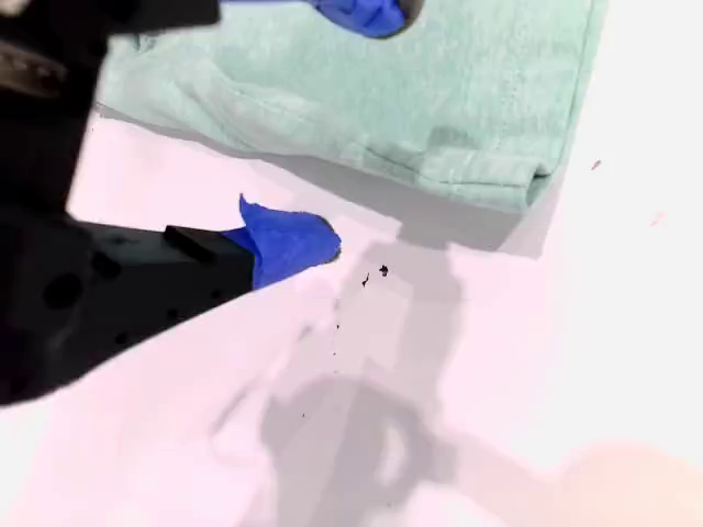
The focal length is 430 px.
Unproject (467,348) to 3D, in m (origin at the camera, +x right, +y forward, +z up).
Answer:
(0.035, 0.136, -0.025)

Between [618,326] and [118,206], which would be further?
[118,206]

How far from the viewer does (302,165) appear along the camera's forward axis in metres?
0.18

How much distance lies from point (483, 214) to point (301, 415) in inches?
3.77

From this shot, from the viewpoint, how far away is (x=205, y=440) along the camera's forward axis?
0.17m

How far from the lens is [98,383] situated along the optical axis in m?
0.20

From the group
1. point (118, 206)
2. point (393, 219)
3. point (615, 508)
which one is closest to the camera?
point (615, 508)

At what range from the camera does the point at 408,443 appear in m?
0.14

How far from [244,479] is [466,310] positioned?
10.4cm

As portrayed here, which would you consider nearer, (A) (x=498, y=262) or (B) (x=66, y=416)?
(A) (x=498, y=262)

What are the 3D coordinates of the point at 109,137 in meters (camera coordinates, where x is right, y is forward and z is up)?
(-0.136, 0.238, 0.073)

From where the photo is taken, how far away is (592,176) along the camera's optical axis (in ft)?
0.43

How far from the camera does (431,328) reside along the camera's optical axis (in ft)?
0.47

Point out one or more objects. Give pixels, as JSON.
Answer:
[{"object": "tshirt", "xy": [439, 88]}]

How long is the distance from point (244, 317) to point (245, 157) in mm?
73

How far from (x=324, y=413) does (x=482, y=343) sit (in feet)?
0.20

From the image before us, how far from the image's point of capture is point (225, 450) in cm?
16.7

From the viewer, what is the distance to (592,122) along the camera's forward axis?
0.14m
